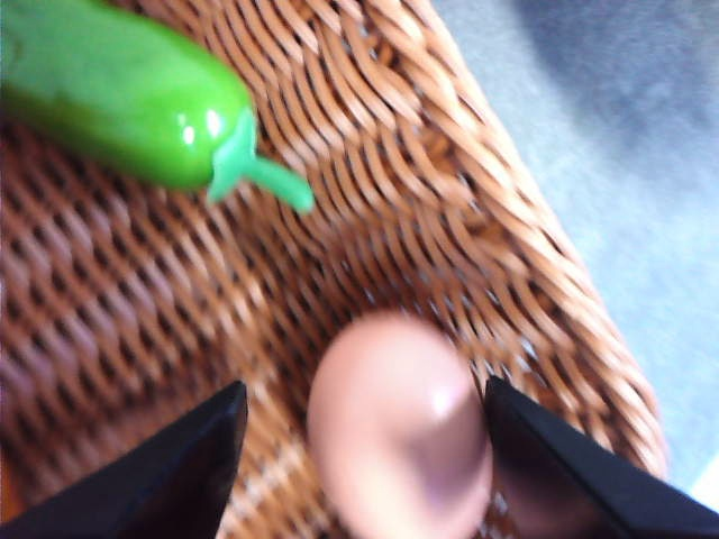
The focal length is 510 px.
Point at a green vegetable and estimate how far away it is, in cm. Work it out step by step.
Location: (103, 79)
Edge pixels: (126, 172), (186, 39)
Span in pixels = sqrt((186 - 126)^2 + (172 - 39)^2) = 146 px
True span ≈ 3.0 cm
Depth = focal length * true span / span in pixels = 510 * 3.0 / 146 = 10.5 cm
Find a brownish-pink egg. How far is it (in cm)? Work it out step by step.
Location: (400, 448)
Edge pixels: (308, 426), (483, 426)
Span in pixels = 483 - 308 = 175 px
True span ≈ 4.1 cm
Depth = focal length * true span / span in pixels = 510 * 4.1 / 175 = 11.9 cm
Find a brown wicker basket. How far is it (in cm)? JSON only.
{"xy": [151, 297], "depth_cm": 13.1}
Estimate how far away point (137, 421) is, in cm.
13.0
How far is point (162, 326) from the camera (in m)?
0.13
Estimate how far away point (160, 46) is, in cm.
10.2
